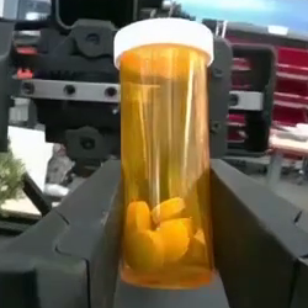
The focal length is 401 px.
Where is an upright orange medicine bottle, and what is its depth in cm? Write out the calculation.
Pixel: (164, 157)
Edges: (166, 19), (166, 288)
Apparent size = 288 - 19 = 269 px
Physical size: about 6.6 cm
Distance = focal length * physical size / apparent size = 401 * 6.6 / 269 = 9.8 cm
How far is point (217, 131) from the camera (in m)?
0.184
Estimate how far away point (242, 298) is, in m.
0.079
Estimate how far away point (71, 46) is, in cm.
20.4
